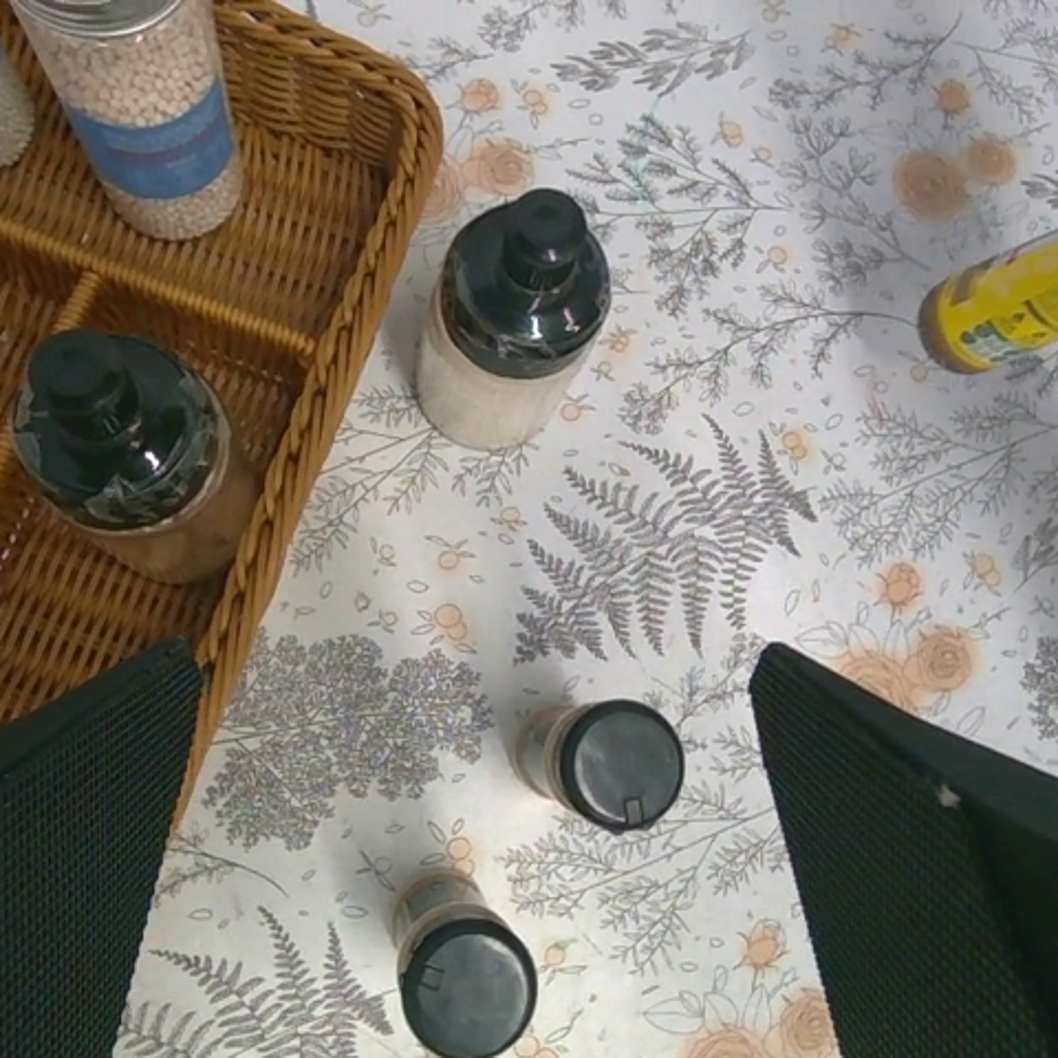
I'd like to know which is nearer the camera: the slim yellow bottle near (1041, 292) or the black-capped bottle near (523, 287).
The black-capped bottle
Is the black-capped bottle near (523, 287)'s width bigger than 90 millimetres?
No
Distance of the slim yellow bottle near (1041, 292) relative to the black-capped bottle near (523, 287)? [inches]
8.3 inches
